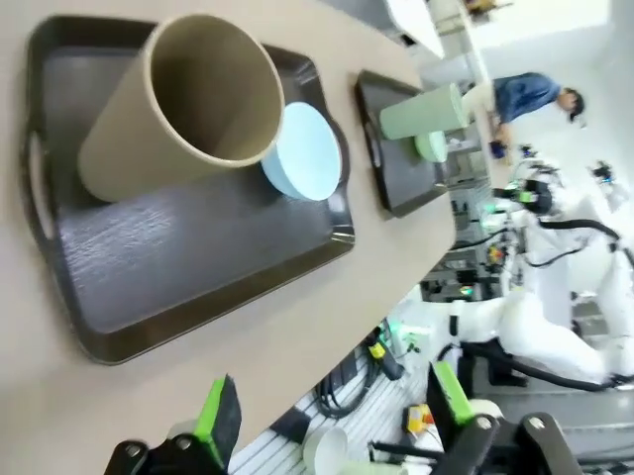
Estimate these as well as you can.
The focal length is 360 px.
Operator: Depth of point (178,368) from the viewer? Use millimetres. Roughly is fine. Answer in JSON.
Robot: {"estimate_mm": 299}
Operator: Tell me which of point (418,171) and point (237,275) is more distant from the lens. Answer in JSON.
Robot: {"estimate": "point (418,171)"}
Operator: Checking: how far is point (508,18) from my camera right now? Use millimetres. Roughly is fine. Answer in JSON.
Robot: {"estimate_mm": 2780}
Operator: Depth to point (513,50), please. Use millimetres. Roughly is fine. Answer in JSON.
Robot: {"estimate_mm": 2892}
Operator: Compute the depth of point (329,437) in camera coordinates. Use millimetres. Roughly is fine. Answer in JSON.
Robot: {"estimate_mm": 629}
